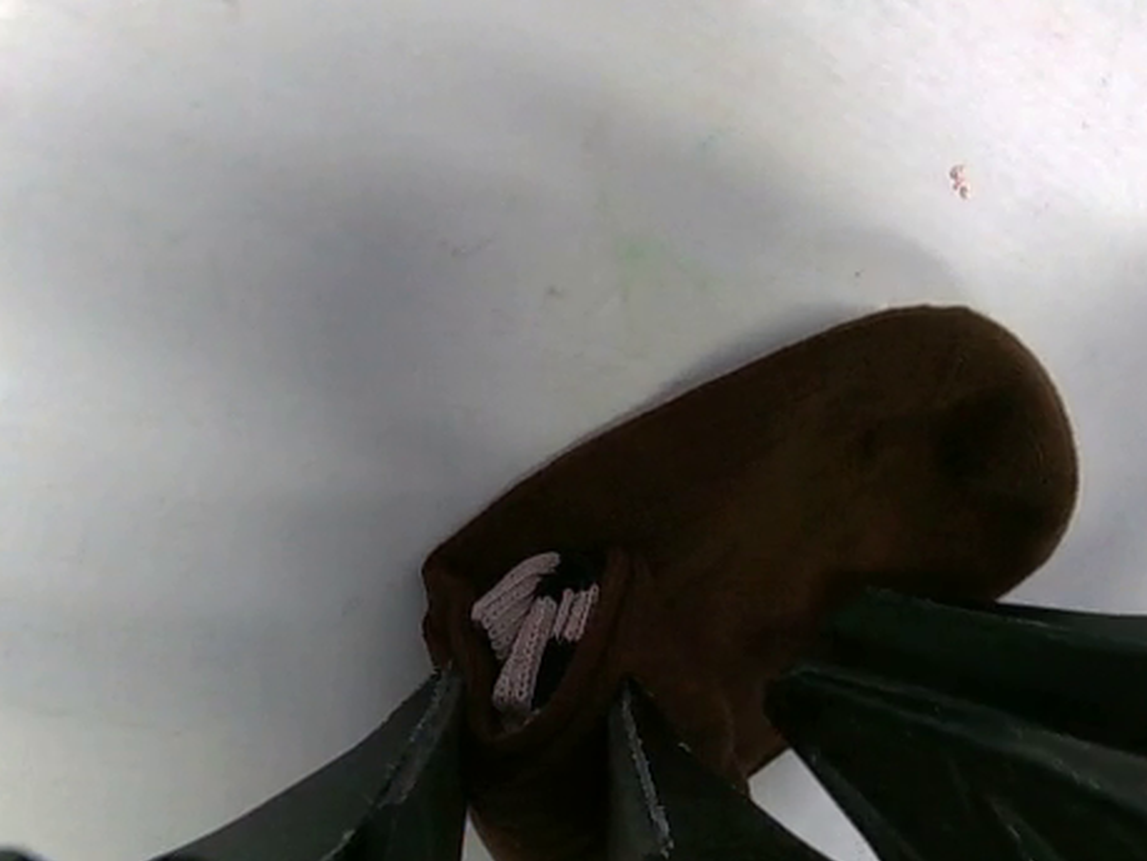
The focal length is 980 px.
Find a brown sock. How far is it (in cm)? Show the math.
Location: (893, 452)
Opposite edges: (484, 836), (962, 310)
Apparent size = √((962 − 484)² + (836 − 310)²) = 711 px
Physical size ≈ 11.2 cm
Distance from the camera = focal length × physical size / apparent size = 980 × 11.2 / 711 = 15.4 cm
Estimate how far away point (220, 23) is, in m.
0.114
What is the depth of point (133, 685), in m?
0.141
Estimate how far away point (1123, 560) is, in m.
0.228
